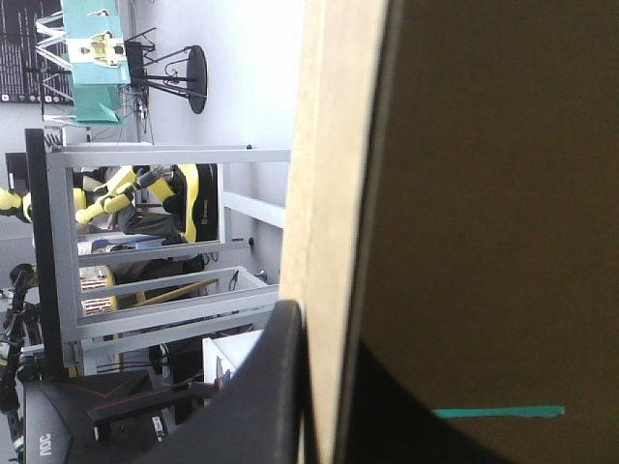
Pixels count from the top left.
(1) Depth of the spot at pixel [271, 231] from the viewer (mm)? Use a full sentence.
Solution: In camera coordinates, the spot at pixel [271, 231] has a depth of 2502 millimetres.
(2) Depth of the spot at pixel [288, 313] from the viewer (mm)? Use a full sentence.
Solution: In camera coordinates, the spot at pixel [288, 313] has a depth of 105 millimetres.
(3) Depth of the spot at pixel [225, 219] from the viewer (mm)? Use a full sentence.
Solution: In camera coordinates, the spot at pixel [225, 219] has a depth of 2861 millimetres.
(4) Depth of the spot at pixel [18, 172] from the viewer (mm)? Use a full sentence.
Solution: In camera coordinates, the spot at pixel [18, 172] has a depth of 3486 millimetres.
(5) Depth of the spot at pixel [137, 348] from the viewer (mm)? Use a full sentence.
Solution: In camera coordinates, the spot at pixel [137, 348] has a depth of 1777 millimetres.
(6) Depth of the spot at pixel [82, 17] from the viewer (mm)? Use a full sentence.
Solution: In camera coordinates, the spot at pixel [82, 17] has a depth of 3086 millimetres.
